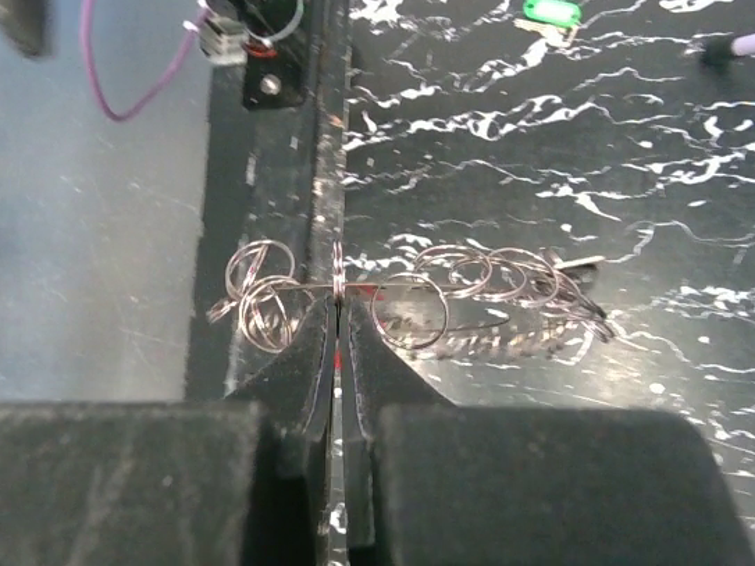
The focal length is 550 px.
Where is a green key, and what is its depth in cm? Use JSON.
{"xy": [544, 10], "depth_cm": 47.9}
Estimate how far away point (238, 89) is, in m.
0.577
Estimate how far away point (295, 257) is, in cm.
52.2
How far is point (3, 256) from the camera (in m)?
0.650
